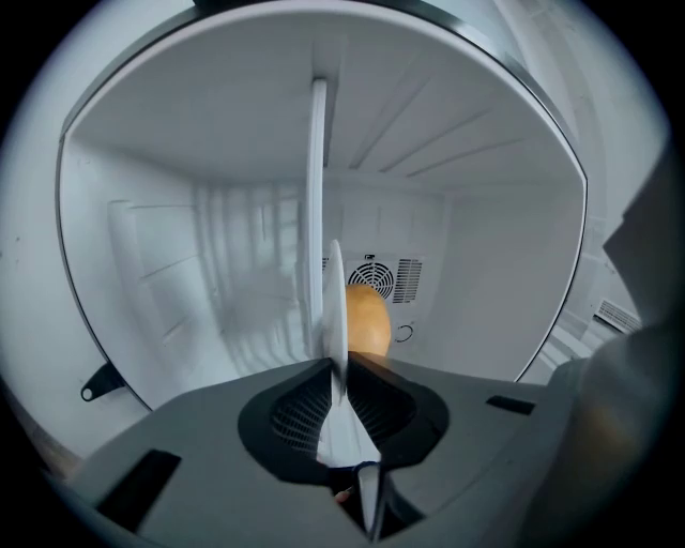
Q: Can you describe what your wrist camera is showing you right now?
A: I'm looking into a pale, mostly bare compartment that looks like the inside of a fridge or freezer, with an upright divider and vents on the back wall. My gripper is in the foreground, and a smooth, rounded object is partly hidden behind its upright blade-like part.
Q: What's the length of the vector from the point at [366, 316] to pixel [244, 292]? No need to be exact. Tell me briefly.
A: It comes to 8 inches.
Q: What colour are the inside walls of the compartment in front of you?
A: White or pale grey
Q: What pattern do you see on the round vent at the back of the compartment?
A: It has rings of dark curved slots arranged in circles.
Q: Depth to pixel [238, 196], please. No need to be exact. Tell me briefly.
A: Maybe 7 inches.
Q: nearer the camera? pixel [440, 309] or the point at [366, 316]
Tell me briefly.
A: The point at [366, 316].
